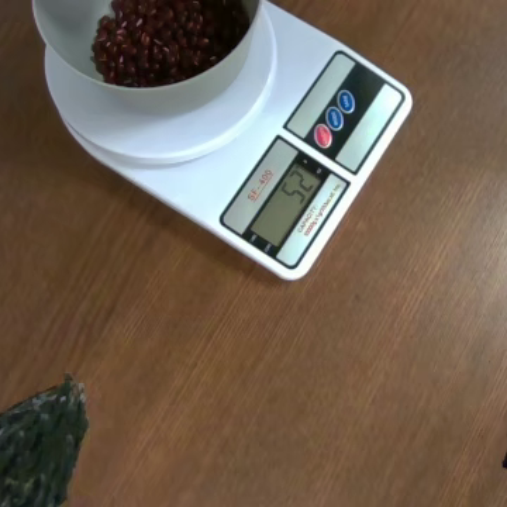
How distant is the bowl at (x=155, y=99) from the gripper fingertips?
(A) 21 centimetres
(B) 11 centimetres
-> A
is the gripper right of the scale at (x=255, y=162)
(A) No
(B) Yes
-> B
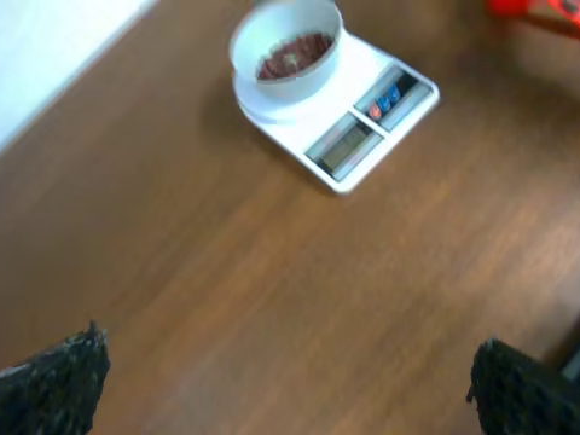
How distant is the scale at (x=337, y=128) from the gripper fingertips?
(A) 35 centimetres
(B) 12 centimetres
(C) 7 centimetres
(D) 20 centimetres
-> A
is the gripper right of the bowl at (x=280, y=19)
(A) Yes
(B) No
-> A
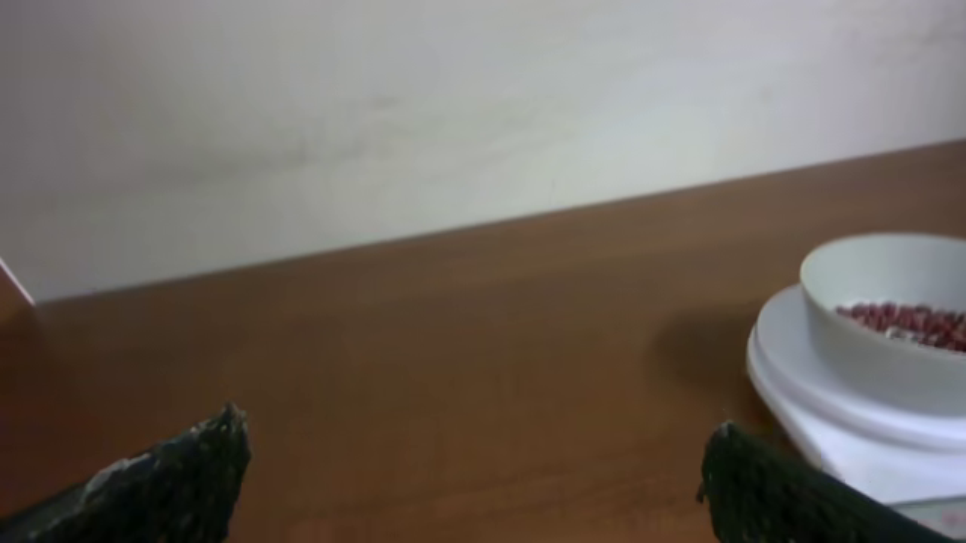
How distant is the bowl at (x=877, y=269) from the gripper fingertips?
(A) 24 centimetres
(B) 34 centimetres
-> B
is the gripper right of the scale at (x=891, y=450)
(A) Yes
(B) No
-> B
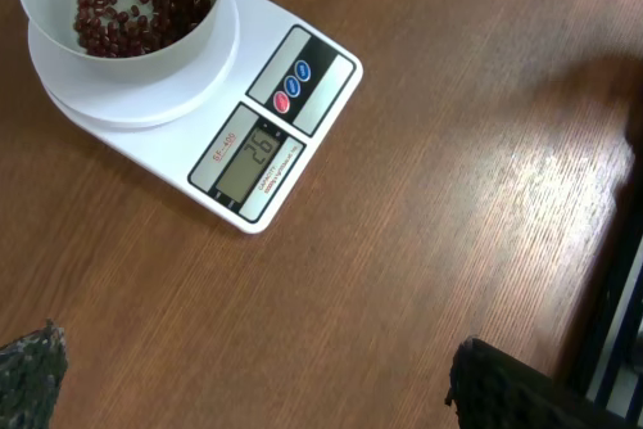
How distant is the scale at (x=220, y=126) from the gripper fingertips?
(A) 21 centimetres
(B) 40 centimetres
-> A
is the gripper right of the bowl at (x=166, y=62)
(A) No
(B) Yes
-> B
